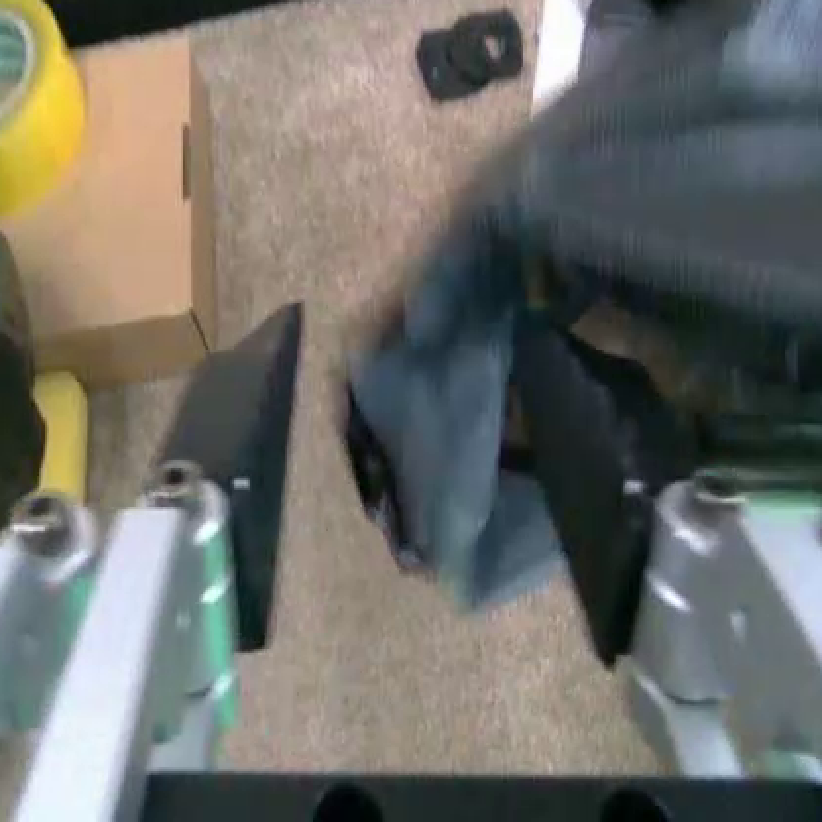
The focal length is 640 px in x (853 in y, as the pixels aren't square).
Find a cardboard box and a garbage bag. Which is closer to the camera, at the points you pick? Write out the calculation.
Cardboard box: pixel (117, 250), depth: about 40.4 cm
Garbage bag: pixel (813, 83), depth: about 10.8 cm
Depths: 10.8 < 40.4
Closer: garbage bag
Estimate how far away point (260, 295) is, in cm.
45.1
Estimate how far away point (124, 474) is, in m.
0.406
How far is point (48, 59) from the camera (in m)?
0.409
